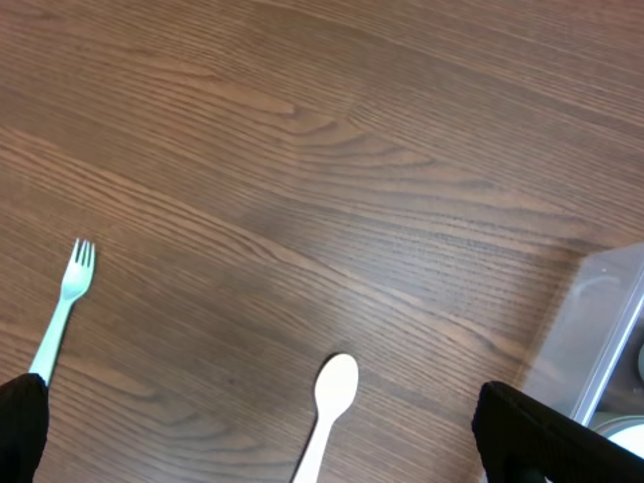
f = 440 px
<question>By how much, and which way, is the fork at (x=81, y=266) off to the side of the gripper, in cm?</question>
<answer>16.6cm to the left.</answer>
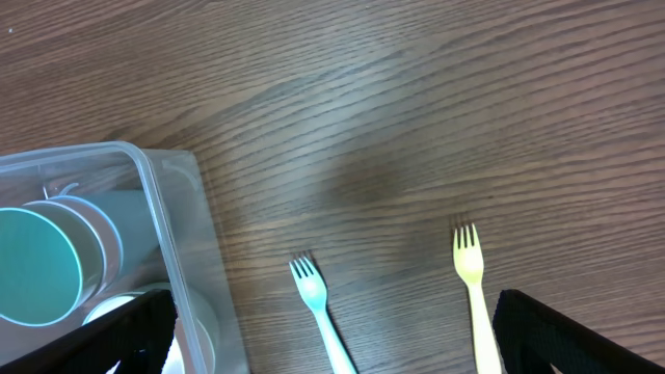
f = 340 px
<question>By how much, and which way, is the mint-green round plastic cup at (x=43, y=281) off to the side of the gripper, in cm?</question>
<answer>18.2cm to the left.</answer>
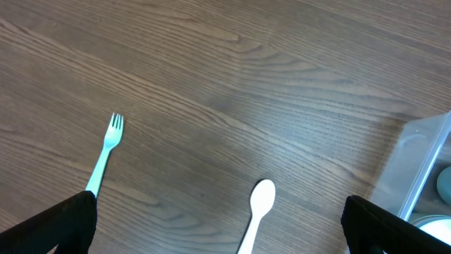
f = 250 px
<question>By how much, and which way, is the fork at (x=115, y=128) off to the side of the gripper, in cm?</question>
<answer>16.6cm to the left.</answer>
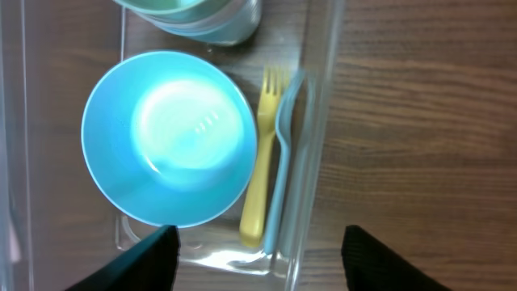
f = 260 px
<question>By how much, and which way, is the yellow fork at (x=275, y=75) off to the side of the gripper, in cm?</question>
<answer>1.6cm to the right.</answer>
